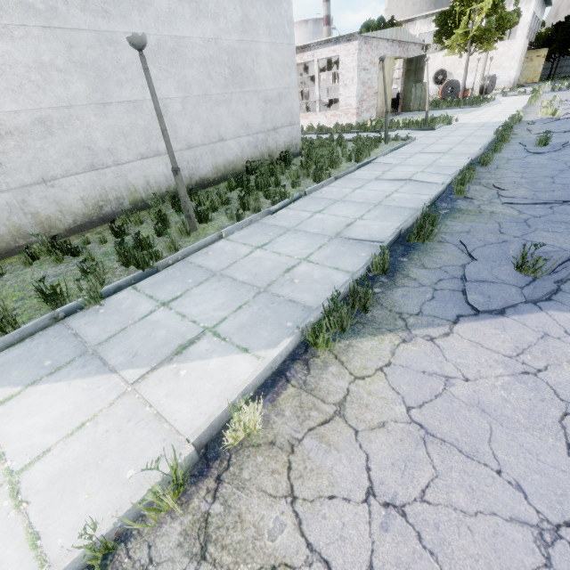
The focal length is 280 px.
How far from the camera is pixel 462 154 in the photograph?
32.4ft

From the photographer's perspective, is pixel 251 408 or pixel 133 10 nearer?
pixel 251 408

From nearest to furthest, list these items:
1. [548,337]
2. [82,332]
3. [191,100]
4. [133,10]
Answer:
1. [548,337]
2. [82,332]
3. [133,10]
4. [191,100]

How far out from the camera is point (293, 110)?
38.9 ft

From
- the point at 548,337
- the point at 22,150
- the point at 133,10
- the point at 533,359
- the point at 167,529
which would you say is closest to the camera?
the point at 167,529

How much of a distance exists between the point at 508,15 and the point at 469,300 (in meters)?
34.8

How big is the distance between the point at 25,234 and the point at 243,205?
4854 millimetres

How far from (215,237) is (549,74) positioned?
225 ft

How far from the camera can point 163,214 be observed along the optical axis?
6852 mm

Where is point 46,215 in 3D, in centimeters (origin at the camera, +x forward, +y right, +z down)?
(650, -544, -160)

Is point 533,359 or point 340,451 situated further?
point 533,359

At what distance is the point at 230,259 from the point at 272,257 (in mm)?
765

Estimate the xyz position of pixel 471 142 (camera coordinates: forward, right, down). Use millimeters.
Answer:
(11539, 7554, -5788)

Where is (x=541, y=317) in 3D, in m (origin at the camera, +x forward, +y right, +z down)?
(3.08, 2.77, 0.35)

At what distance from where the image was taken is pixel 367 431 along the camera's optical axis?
225cm

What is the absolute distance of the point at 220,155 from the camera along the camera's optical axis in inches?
381

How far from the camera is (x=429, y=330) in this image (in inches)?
122

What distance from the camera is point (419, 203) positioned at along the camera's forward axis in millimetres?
6340

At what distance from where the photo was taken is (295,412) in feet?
8.04

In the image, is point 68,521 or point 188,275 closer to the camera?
point 68,521

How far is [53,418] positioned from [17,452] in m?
0.32

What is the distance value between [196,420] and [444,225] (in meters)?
5.16

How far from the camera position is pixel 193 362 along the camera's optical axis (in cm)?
306
